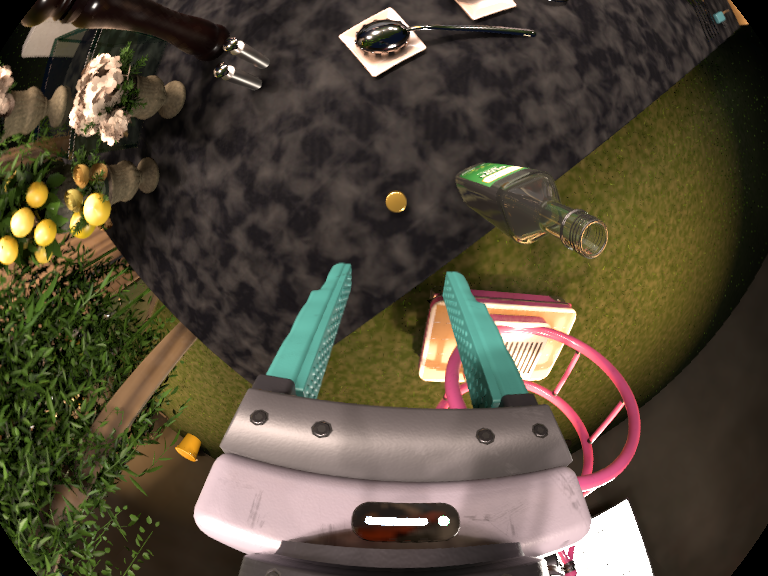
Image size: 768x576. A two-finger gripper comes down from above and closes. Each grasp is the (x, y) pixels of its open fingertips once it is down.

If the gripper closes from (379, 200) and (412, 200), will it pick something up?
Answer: Yes

